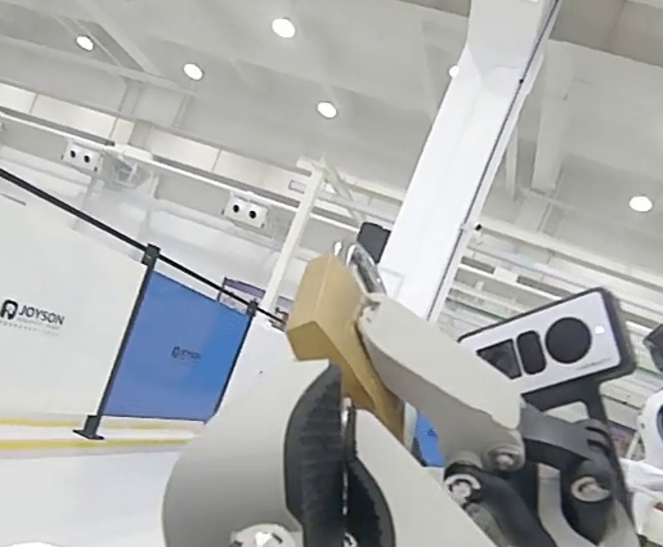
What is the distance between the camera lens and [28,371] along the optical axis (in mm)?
3016

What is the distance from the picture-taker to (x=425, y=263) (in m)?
6.498

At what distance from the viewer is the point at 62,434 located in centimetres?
322.3

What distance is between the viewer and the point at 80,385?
3.371 m

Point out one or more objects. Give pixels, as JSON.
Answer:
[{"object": "padlock", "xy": [327, 322]}]

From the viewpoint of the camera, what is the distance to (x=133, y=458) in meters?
3.344

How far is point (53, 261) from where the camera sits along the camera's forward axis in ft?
9.767

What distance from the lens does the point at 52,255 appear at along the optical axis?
2972mm
